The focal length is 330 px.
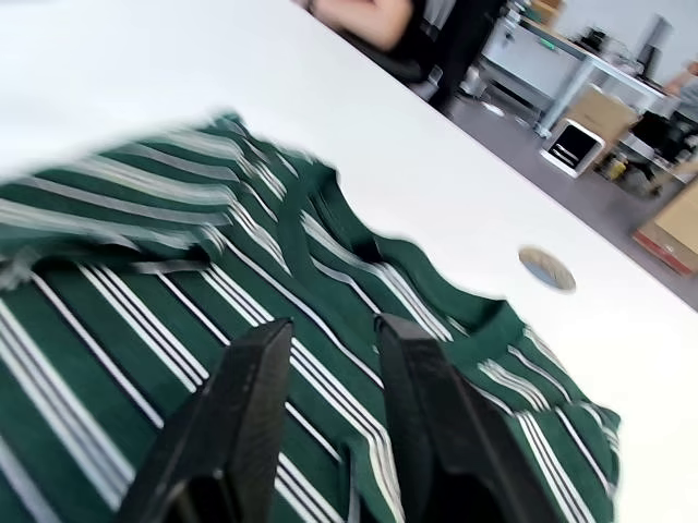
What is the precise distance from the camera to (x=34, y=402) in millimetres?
127

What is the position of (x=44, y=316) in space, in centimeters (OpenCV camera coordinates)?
(-12.9, 1.4, 14.1)

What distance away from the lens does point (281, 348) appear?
3.38 inches

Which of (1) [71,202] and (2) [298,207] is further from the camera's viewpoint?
(2) [298,207]

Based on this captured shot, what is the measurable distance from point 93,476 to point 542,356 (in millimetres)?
259

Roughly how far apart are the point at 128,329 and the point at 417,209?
0.237m

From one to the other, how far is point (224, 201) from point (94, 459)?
145mm

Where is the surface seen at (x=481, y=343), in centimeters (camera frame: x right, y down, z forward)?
(9.0, 4.0, 22.1)

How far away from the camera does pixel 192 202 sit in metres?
0.195

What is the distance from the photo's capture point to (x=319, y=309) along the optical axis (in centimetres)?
18.6

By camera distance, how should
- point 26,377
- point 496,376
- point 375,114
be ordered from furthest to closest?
point 375,114 > point 496,376 > point 26,377

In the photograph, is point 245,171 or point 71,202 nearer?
point 71,202

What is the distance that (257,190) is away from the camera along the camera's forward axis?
0.741ft

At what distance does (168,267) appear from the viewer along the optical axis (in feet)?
0.545

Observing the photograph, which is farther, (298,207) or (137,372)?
(298,207)

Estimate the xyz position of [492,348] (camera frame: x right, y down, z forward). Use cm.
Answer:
(9.8, 4.3, 22.2)

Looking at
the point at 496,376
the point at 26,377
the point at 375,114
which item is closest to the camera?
the point at 26,377

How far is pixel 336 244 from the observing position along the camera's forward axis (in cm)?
22.7

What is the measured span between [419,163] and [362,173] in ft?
0.283

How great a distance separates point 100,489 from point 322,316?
115 millimetres

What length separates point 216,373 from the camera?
6.9 centimetres

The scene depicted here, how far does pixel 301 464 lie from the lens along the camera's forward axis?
140mm

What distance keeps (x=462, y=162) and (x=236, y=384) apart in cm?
39.7
